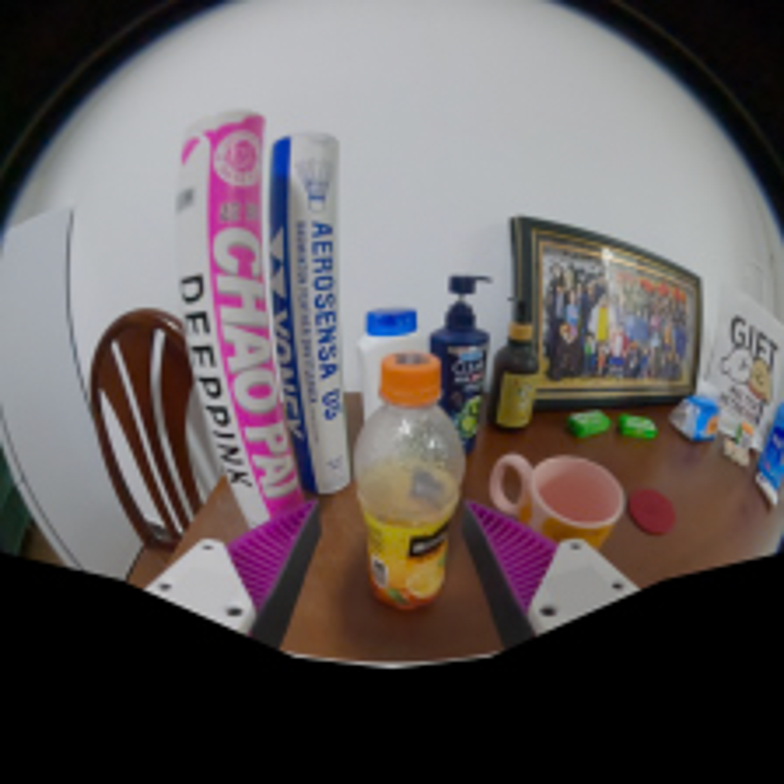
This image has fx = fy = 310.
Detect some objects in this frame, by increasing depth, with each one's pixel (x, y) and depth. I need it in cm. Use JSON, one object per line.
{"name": "orange juice bottle", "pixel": [407, 463], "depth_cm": 15.5}
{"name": "pink shuttlecock tube", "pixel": [222, 285], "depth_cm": 16.6}
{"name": "blue white shuttlecock tube", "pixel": [306, 166], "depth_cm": 21.0}
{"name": "pink mug", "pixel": [565, 495], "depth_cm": 26.2}
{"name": "white bottle blue cap", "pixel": [383, 320], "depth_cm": 30.4}
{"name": "dark blue pump bottle", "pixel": [460, 348], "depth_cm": 34.9}
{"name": "green wrapped candy", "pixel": [631, 425], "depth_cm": 42.5}
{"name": "dark glass bottle", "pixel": [512, 379], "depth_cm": 42.8}
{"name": "green wrapped candy", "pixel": [582, 425], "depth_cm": 44.2}
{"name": "brown wooden chair", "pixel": [152, 407], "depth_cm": 45.7}
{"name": "framed group photo", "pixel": [614, 323], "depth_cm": 48.9}

